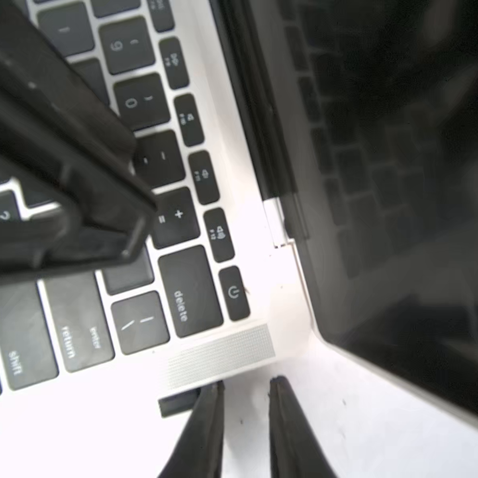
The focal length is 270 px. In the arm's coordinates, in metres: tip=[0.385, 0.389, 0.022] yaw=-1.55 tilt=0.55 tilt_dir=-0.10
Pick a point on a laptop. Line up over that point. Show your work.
Laptop: pixel (289, 315)
Spot straight below the gripper: (249, 388)
Offset right in the picture ≈ 0.014 m
Offset up in the picture ≈ 0.025 m
Picture right, in the arm's axes = (cos(yaw), sin(yaw)) = (cos(-1.55), sin(-1.55)) = (0.021, -1.000)
Picture up, in the arm's axes = (-sin(yaw), cos(yaw)) = (1.000, 0.021)
Move = offset right · picture right + offset up · picture up = 0.014 · (0.021, -1.000) + 0.025 · (1.000, 0.021) = (0.025, -0.013) m
Goal = tip + move = (0.385, 0.389) + (0.025, -0.013) = (0.410, 0.376) m
Length of the move = √(0.025² + (-0.013)²) = 0.028 m
Lined up before moving (within 0.02 m)? 0.028 ≥ 0.02, so no
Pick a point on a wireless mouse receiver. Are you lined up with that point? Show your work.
Wireless mouse receiver: pixel (177, 405)
Spot straight below the gripper: (249, 388)
Offset right in the picture ≈ -0.026 m
Offset up in the picture ≈ -0.004 m
Picture right, in the arm's axes = (cos(yaw), sin(yaw)) = (cos(-1.55), sin(-1.55)) = (0.021, -1.000)
Picture up, in the arm's axes = (-sin(yaw), cos(yaw)) = (1.000, 0.021)
Move = offset right · picture right + offset up · picture up = -0.026 · (0.021, -1.000) + (-0.004) · (1.000, 0.021) = (-0.005, 0.026) m
Goal = tip + move = (0.385, 0.389) + (-0.005, 0.026) = (0.380, 0.415) m
Length of the move = √((-0.005)² + 0.026²) = 0.026 m
Lined up (within 0.02 m)? 0.026 ≥ 0.02, so no
